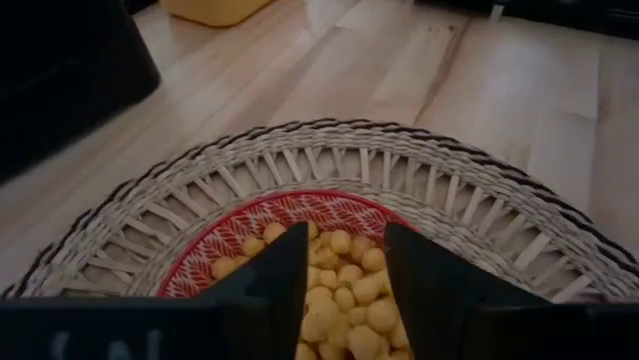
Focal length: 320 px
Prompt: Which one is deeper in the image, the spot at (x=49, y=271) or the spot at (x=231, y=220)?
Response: The spot at (x=49, y=271)

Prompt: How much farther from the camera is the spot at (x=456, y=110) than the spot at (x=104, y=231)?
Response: Approximately 3 inches

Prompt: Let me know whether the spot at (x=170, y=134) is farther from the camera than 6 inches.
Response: Yes

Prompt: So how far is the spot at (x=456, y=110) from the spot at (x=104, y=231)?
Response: Approximately 12 inches

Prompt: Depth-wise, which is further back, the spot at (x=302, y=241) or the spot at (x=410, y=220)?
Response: The spot at (x=410, y=220)

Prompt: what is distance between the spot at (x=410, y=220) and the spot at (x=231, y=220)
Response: Approximately 5 inches

